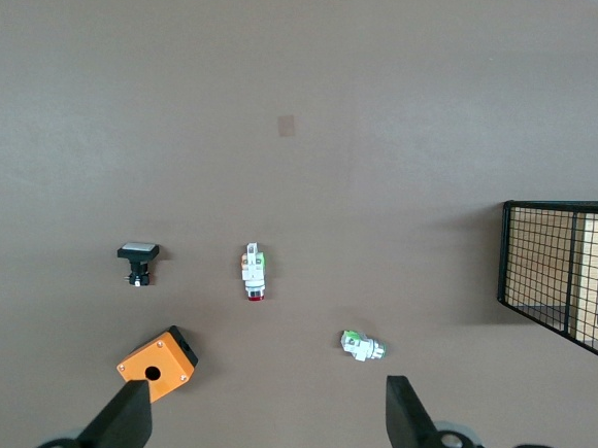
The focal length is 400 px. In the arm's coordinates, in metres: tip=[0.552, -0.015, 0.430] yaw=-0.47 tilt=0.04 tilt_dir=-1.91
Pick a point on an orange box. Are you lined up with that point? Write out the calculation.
Orange box: at (165, 360)
Where the gripper would land: (287, 239)
Offset right in the picture ~ -0.173 m
Offset up in the picture ~ -0.156 m
Picture right, in the arm's axes = (cos(yaw), sin(yaw)) = (cos(-0.47), sin(-0.47)) = (0.892, -0.453)
Picture up, in the arm's axes = (-sin(yaw), cos(yaw)) = (0.453, 0.892)
Move = offset right * picture right + offset up * picture up = -0.173 * (0.892, -0.453) + (-0.156) * (0.453, 0.892) = (-0.225, -0.061) m
New position = tip + move = (0.552, -0.015) + (-0.225, -0.061) = (0.327, -0.076) m
Distance to move = sqrt((-0.225)**2 + (-0.061)**2) = 0.233 m
Lined up (within 0.02 m)? 0.233 >= 0.02, so no
